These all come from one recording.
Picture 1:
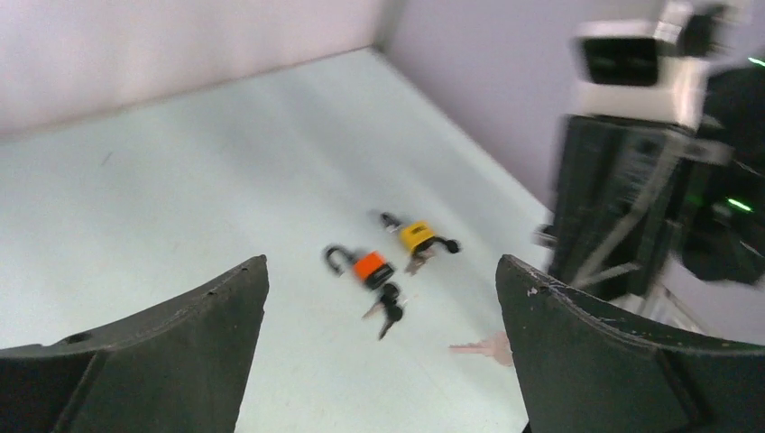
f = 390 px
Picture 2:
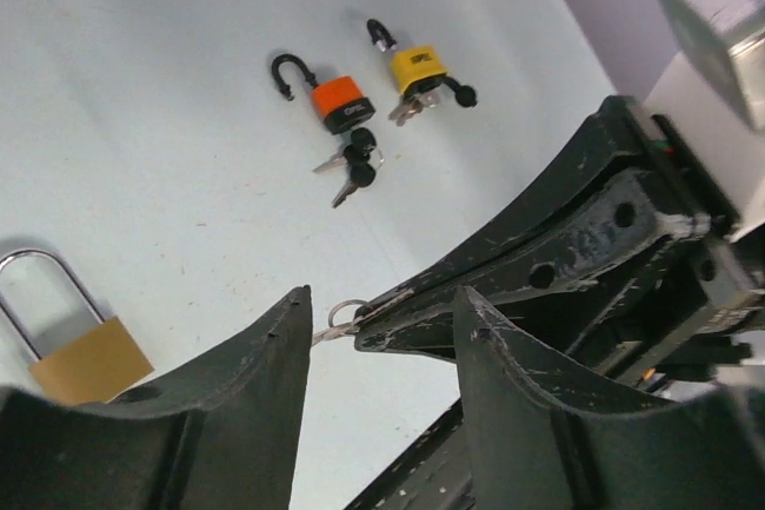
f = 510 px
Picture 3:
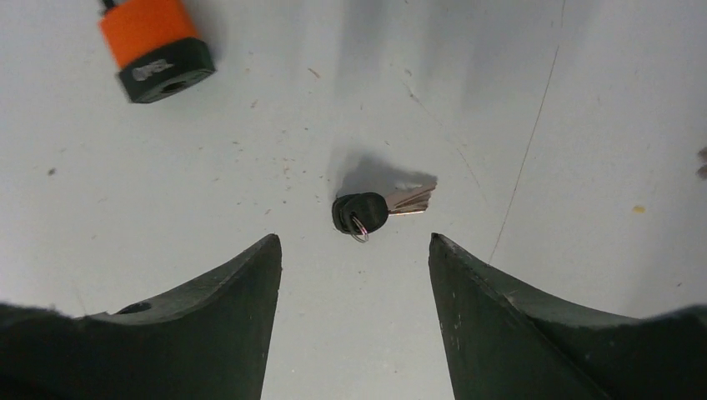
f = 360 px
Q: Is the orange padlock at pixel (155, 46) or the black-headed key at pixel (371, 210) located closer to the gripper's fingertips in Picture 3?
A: black-headed key
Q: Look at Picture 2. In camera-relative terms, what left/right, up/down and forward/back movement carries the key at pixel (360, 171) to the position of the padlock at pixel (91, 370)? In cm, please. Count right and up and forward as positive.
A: -16.4, -14.3, -13.4
